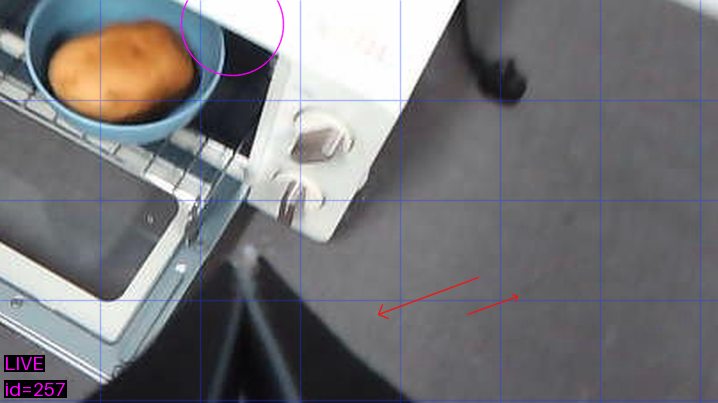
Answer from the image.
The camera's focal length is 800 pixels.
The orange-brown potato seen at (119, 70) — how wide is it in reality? Around 2.3 inches.
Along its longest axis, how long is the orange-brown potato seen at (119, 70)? Around 3.4 inches.
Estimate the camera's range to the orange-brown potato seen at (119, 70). Around 18.5 inches.
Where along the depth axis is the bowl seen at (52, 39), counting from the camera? Around 19.9 inches.
